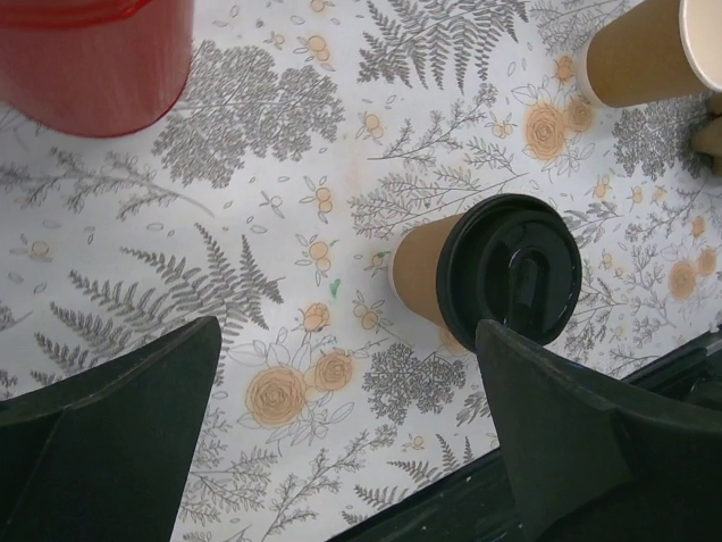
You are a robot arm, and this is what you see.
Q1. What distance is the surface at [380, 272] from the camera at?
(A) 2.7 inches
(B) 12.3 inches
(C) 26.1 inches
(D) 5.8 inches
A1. B

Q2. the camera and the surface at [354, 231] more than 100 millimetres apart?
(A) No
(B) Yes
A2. B

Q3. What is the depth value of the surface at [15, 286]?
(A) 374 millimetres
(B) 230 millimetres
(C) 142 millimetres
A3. B

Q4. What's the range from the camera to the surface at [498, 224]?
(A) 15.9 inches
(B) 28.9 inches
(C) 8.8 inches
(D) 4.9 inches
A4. C

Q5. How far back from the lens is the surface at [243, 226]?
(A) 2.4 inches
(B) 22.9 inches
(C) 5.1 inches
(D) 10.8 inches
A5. D

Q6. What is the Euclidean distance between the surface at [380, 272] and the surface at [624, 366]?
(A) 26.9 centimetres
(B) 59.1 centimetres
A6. A

